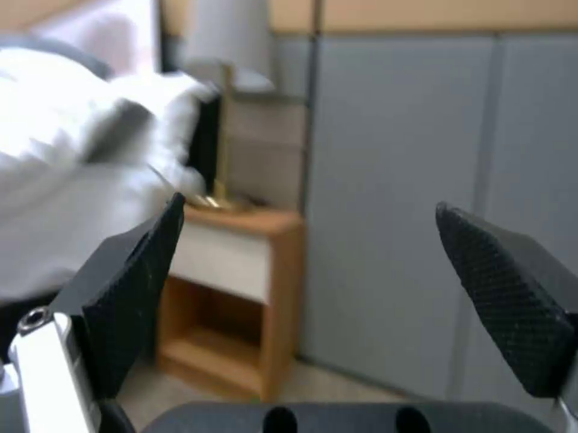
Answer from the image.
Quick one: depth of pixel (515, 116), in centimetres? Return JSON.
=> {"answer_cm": 83.3}
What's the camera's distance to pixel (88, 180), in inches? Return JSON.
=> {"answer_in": 27.9}
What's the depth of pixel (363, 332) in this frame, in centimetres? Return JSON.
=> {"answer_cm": 102.7}
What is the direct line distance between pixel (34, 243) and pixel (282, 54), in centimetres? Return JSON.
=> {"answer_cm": 82.4}
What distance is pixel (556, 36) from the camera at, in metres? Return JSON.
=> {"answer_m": 0.790}
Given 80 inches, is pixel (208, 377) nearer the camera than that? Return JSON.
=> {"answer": true}
